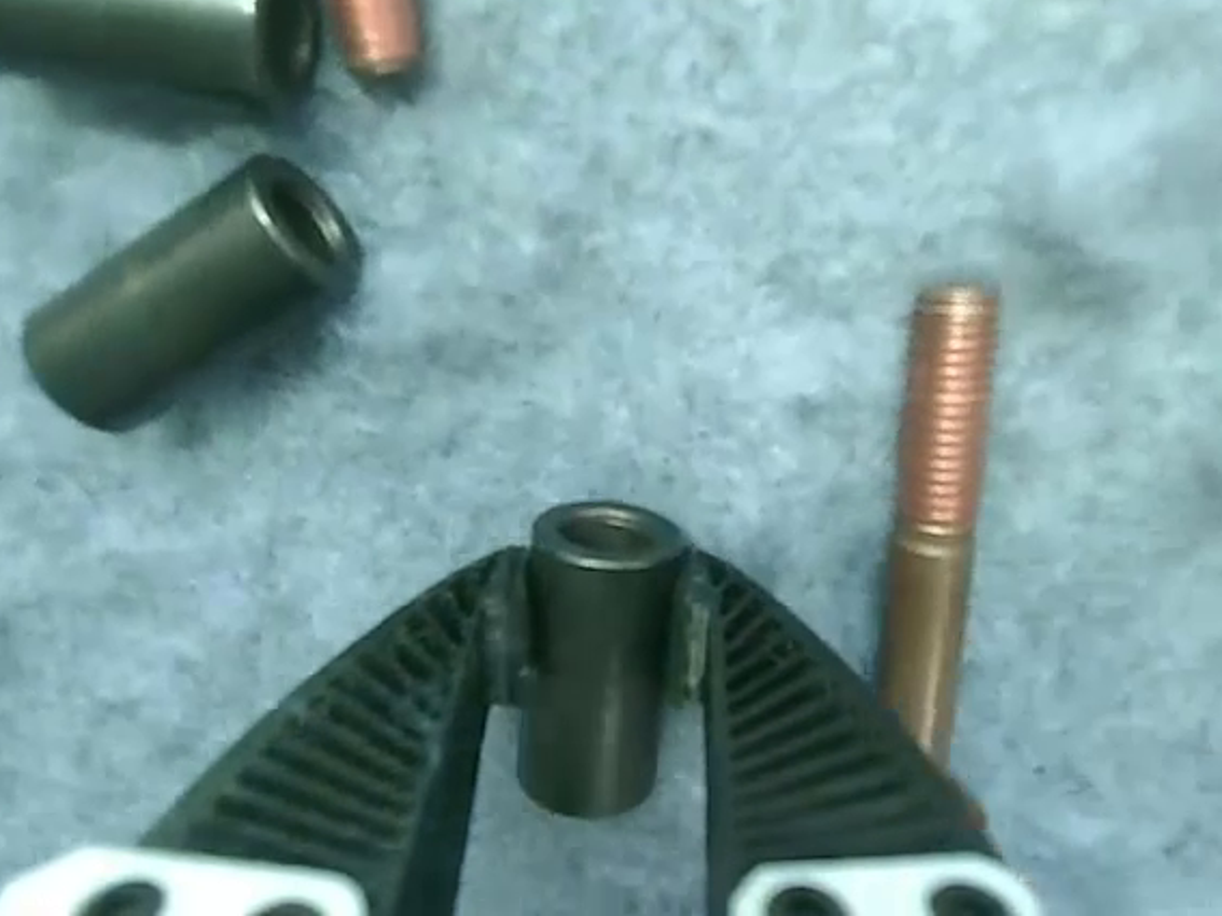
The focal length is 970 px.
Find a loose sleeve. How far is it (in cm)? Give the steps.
Position in the image: (188, 294)
Edge pixels: (52, 397), (331, 202)
Apparent span = √((331 − 52)² + (397 − 202)²) = 340 px
Physical span ≈ 3.7 cm
Depth = focal length × physical span ÷ apparent span = 970 × 3.7 ÷ 340 = 10.6 cm
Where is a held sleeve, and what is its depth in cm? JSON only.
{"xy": [595, 690], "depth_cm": 11.2}
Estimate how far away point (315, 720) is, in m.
0.092
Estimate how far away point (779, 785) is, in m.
0.086
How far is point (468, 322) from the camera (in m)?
0.115
